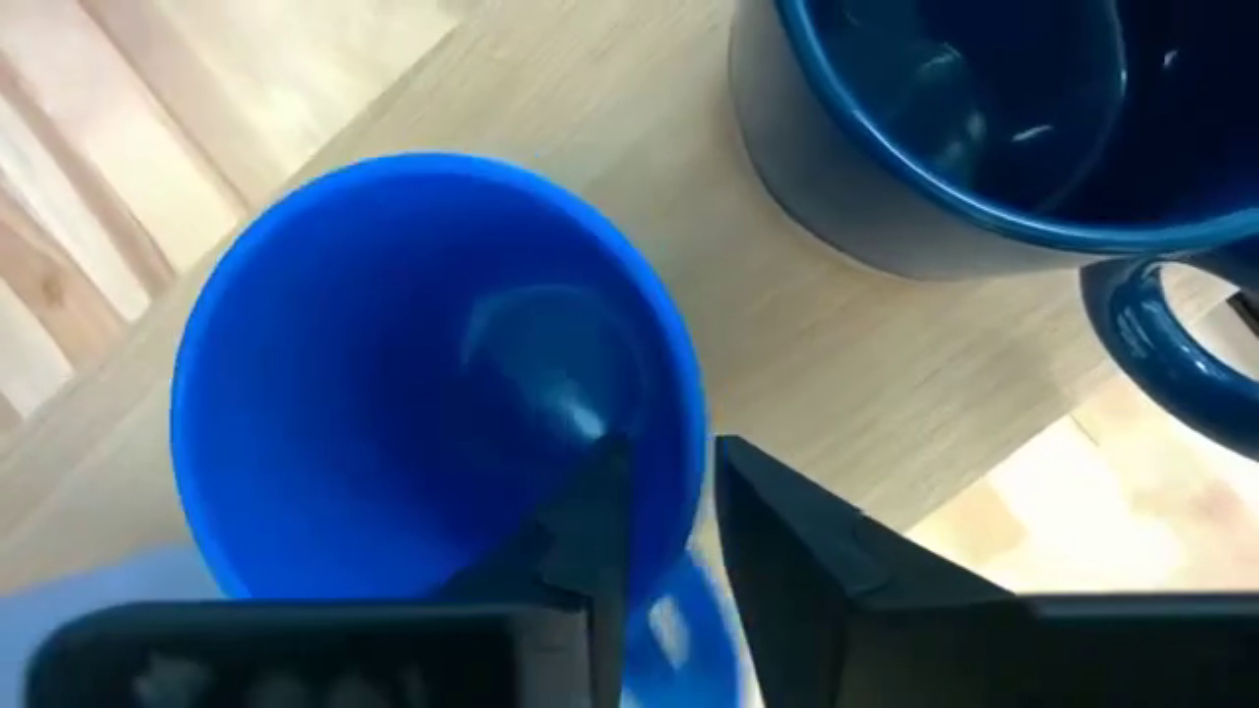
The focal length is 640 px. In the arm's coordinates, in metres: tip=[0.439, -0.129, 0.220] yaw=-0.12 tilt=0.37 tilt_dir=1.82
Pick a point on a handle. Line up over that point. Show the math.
Handle: pixel (1187, 380)
Where the gripper would land: (701, 414)
Error right in the image ≈ 0.102 m
Error up in the image ≈ 0.013 m
Image right, in the arm's axes = (cos(yaw), sin(yaw)) = (cos(-0.12), sin(-0.12)) = (0.993, -0.120)
Image up, in the arm's axes = (-sin(yaw), cos(yaw)) = (0.120, 0.993)
Move = error right × image right + error up × image up = 0.102 × (0.993, -0.120) + 0.013 × (0.120, 0.993) = (0.103, 0.001) m
Target = tip + move = (0.439, -0.129) + (0.103, 0.001) = (0.542, -0.128) m
Length of the move = √(0.103² + 0.001²) = 0.103 m
Lined up to begin with (within 0.02 m)? 0.103 ≥ 0.02, so no
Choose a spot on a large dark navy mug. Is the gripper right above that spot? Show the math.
Large dark navy mug: pixel (990, 136)
Where the gripper would land: (701, 414)
Error right in the image ≈ 0.082 m
Error up in the image ≈ 0.081 m
Image right, in the arm's axes = (cos(yaw), sin(yaw)) = (cos(-0.12), sin(-0.12)) = (0.993, -0.120)
Image up, in the arm's axes = (-sin(yaw), cos(yaw)) = (0.120, 0.993)
Move = error right × image right + error up × image up = 0.082 × (0.993, -0.120) + 0.081 × (0.120, 0.993) = (0.091, 0.071) m
Target = tip + move = (0.439, -0.129) + (0.091, 0.071) = (0.530, -0.058) m
Length of the move = √(0.091² + 0.071²) = 0.115 m
Lined up (within 0.02 m)? 0.115 ≥ 0.02, so no
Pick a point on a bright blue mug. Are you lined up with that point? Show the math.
Bright blue mug: pixel (357, 317)
Where the gripper would land: (701, 414)
Error right in the image ≈ -0.072 m
Error up in the image ≈ 0.027 m
Image right, in the arm's axes = (cos(yaw), sin(yaw)) = (cos(-0.12), sin(-0.12)) = (0.993, -0.120)
Image up, in the arm's axes = (-sin(yaw), cos(yaw)) = (0.120, 0.993)
Move = error right × image right + error up × image up = -0.072 × (0.993, -0.120) + 0.027 × (0.120, 0.993) = (-0.068, 0.035) m
Target = tip + move = (0.439, -0.129) + (-0.068, 0.035) = (0.371, -0.094) m
Length of the move = √((-0.068)² + 0.035²) = 0.076 m
Lined up (within 0.02 m)? 0.076 ≥ 0.02, so no
